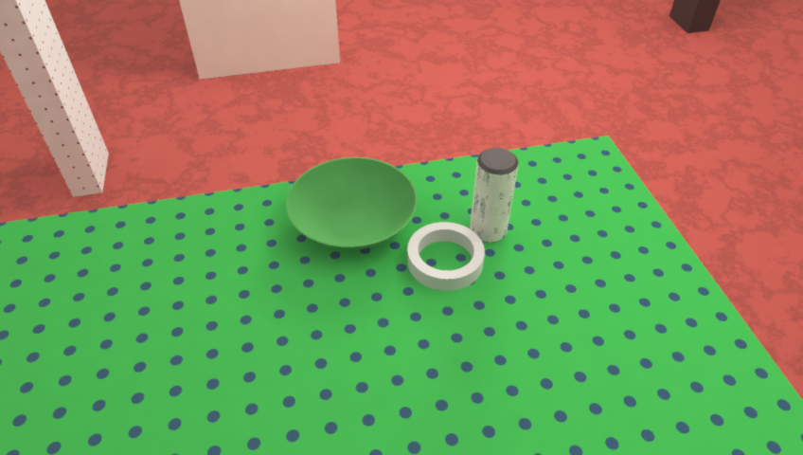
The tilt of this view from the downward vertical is 44°.
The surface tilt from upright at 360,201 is 88°.
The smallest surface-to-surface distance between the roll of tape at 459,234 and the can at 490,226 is 0.009 metres.
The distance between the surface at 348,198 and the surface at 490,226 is 0.223 metres.
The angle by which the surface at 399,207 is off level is 39°.
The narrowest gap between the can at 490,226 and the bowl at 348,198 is 0.076 metres.
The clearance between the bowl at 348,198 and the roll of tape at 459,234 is 0.016 metres.
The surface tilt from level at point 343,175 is 46°.
